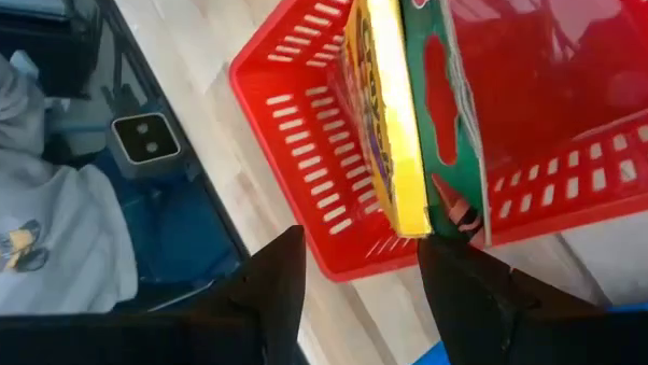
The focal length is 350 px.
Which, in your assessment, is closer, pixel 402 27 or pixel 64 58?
pixel 402 27

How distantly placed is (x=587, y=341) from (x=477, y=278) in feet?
0.086

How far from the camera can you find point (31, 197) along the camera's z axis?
70.0cm

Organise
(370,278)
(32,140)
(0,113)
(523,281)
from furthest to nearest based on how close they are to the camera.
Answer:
(32,140)
(0,113)
(370,278)
(523,281)

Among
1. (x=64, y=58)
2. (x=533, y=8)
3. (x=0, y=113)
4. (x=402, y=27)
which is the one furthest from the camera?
(x=64, y=58)

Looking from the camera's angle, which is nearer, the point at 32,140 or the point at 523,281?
the point at 523,281

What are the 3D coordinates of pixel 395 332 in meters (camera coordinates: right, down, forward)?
(0.046, 0.095, 0.222)

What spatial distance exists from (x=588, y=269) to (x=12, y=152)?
3.225ft

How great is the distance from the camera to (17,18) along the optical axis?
6.938 feet

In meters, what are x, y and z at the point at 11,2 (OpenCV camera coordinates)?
(-1.927, -1.108, 2.184)

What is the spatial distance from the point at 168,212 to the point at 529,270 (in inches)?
31.14

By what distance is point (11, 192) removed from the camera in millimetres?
684

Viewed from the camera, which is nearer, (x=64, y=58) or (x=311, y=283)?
(x=311, y=283)

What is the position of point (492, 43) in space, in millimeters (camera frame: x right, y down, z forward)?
(71, -58, 143)

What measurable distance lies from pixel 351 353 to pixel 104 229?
70.4 centimetres

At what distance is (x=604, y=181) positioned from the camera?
0.104 metres

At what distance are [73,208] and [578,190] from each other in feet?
2.877

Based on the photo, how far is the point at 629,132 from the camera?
0.386 feet

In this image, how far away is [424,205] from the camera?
0.096 meters

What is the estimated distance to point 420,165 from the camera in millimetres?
94

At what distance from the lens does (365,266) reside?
157 mm

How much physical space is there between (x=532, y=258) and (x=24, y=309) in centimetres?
72.6

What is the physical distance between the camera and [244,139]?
0.265 m
